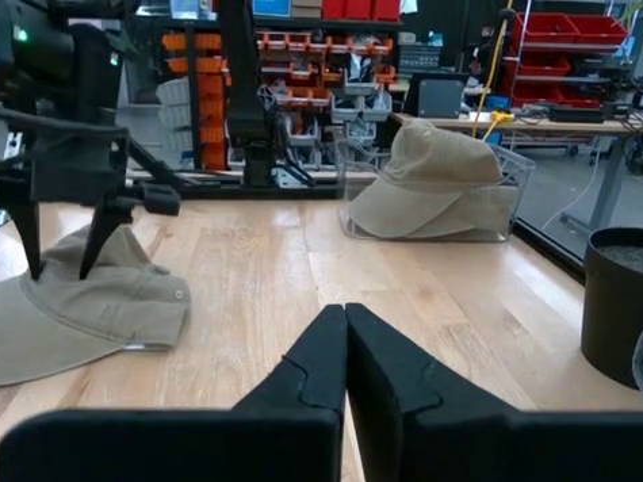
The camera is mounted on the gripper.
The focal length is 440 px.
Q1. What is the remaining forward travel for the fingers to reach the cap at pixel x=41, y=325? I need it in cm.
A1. 19.8cm.

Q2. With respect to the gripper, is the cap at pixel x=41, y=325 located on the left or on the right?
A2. Left.

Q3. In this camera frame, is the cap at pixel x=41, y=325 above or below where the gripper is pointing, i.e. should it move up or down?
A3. Down.

